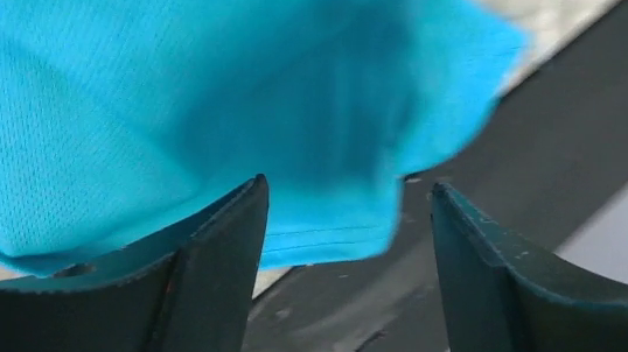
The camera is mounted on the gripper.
| axial distance tip to the teal cloth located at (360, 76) | 2.3 inches |
| the teal cloth left/right from fingers | 0.1 inches to the right |
